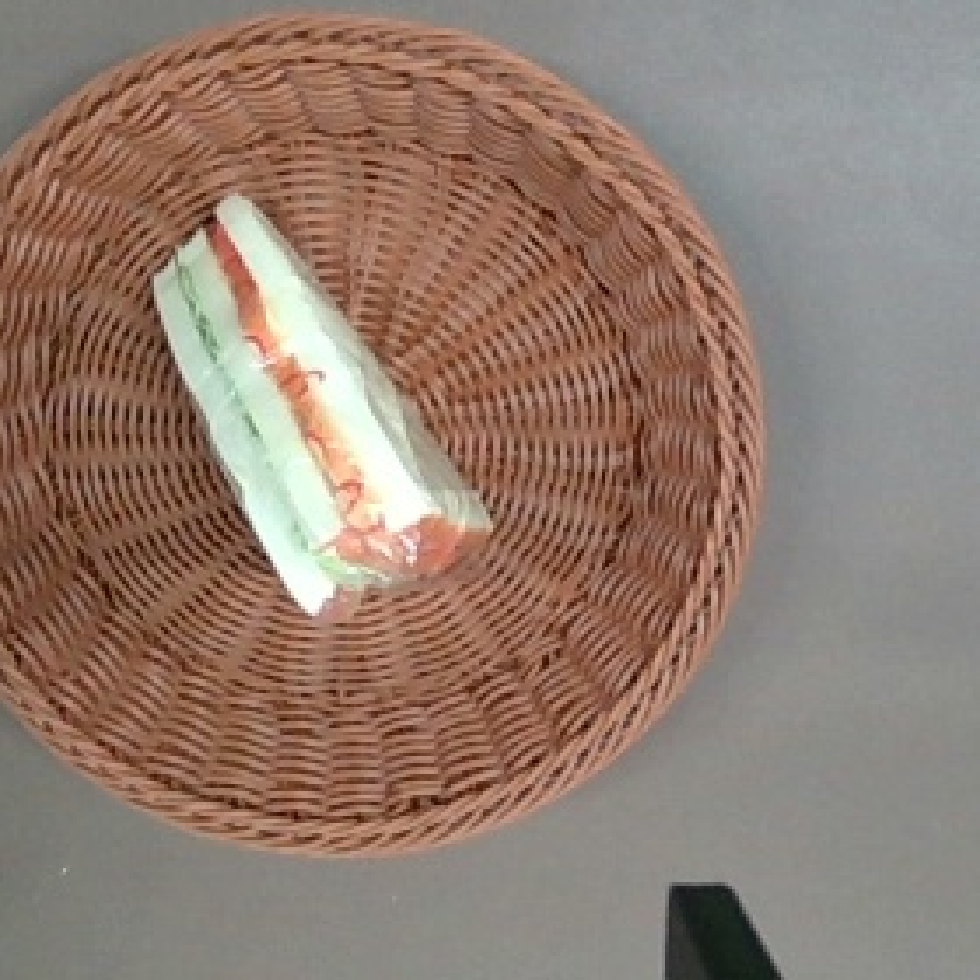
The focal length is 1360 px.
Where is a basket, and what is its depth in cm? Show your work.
Location: (512, 253)
Opposite edges: (332, 15), (332, 852)
Span in pixels = 852 − 15 = 837 px
Real span ≈ 29.1 cm
Distance from the camera = focal length × real span ÷ span in pixels = 1360 × 29.1 ÷ 837 = 47.3 cm
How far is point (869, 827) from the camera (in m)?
0.56
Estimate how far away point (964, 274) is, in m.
0.51
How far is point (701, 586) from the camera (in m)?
0.47
